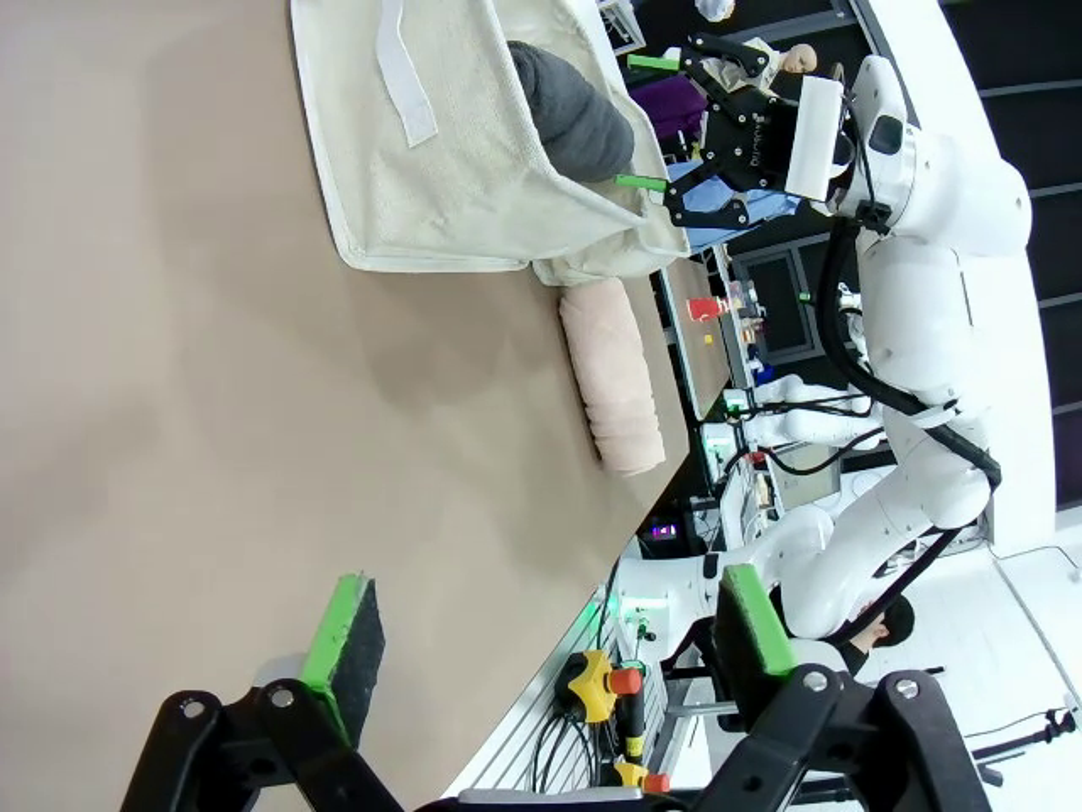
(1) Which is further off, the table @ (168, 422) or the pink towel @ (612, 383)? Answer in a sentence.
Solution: Looking at the table @ (168, 422) and the pink towel @ (612, 383), the one further back is the pink towel.
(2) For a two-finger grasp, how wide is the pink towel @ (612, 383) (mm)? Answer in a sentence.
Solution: The span of the pink towel @ (612, 383) from edge to edge is 78 mm.
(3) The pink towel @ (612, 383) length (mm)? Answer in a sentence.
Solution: Judging from the image, the pink towel @ (612, 383) is about 209 mm long.
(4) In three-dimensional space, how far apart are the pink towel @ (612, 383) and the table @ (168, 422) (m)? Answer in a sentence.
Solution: The vector from the pink towel @ (612, 383) to the table @ (168, 422) has a length of 0.481 m.
